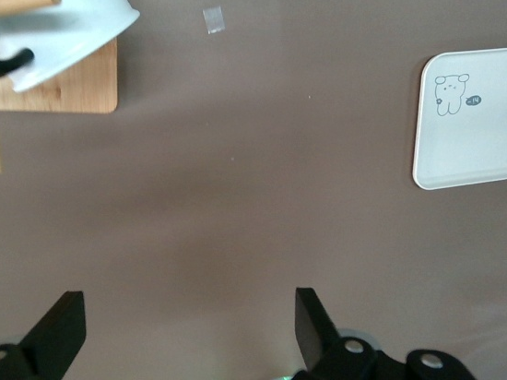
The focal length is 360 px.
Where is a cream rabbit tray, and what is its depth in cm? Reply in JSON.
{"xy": [461, 142], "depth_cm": 58.4}
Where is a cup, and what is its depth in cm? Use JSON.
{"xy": [63, 33], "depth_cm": 17.1}
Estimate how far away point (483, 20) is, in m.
0.534
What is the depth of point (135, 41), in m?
0.464
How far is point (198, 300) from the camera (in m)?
0.586
